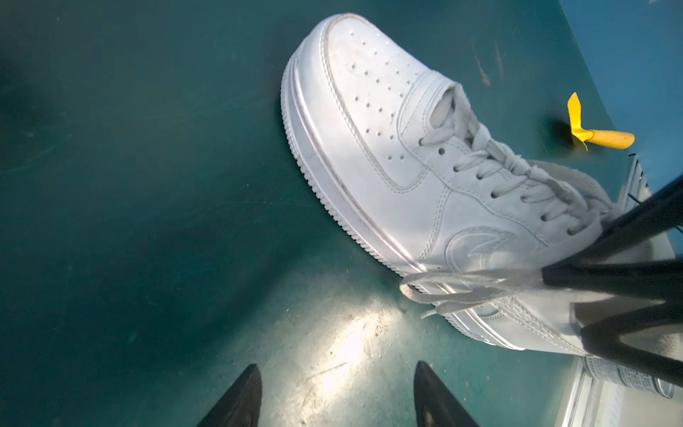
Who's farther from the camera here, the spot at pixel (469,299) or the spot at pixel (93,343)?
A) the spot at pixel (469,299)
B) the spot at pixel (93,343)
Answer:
A)
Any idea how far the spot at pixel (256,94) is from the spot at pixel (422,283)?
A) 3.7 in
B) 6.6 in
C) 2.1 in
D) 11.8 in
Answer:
B)
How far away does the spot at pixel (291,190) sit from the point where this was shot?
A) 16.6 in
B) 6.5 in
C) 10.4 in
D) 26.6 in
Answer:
B)
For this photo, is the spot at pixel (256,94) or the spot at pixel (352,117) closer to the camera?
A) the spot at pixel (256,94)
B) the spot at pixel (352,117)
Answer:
B)
